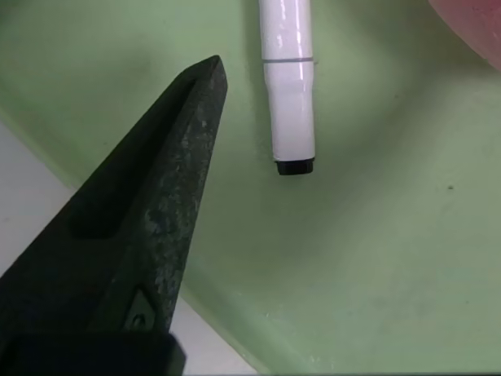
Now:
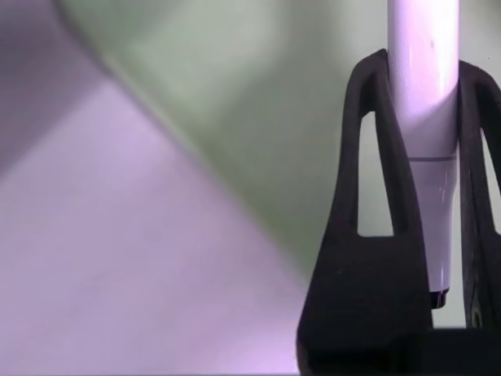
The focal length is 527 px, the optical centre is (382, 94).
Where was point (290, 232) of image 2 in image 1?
hidden
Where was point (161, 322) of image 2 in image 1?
hidden
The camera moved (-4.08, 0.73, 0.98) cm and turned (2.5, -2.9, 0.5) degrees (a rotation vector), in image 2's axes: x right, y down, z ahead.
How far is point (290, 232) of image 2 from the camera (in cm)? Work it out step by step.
Same point in image 1: hidden, so can't triangulate
Depth by eye ≈ 17.3 cm
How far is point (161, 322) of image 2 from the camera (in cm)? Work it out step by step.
Same point in image 1: hidden, so can't triangulate
Depth by eye ≈ 17.4 cm
